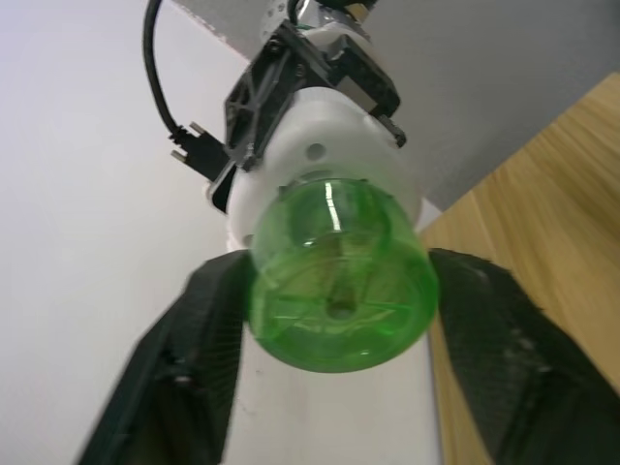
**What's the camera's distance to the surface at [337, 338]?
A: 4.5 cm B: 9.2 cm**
B

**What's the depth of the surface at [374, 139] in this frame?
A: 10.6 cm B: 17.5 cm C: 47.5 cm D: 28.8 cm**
A

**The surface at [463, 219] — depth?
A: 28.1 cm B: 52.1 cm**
B

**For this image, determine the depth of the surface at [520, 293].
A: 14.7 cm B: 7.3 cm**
B

